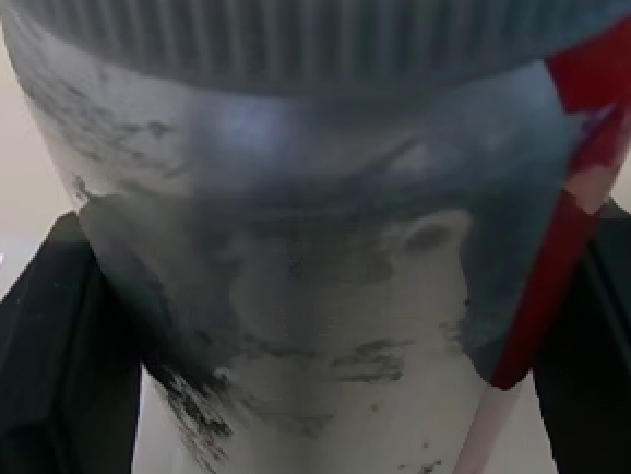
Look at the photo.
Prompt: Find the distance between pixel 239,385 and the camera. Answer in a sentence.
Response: From the lens, pixel 239,385 is about 3.5 in away.

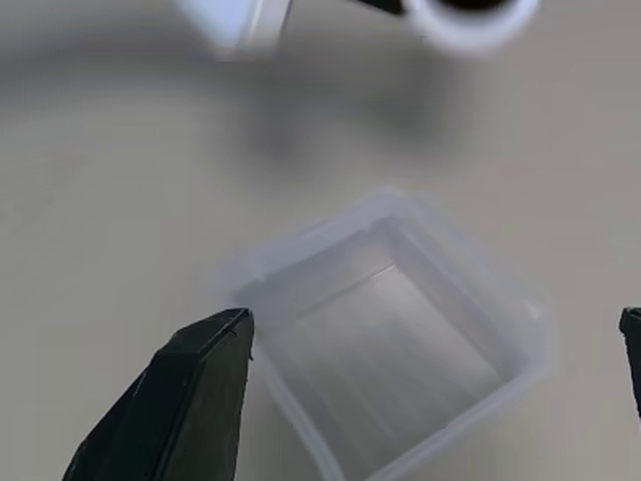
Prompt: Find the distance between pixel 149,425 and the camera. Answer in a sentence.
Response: From the lens, pixel 149,425 is about 3.4 in away.

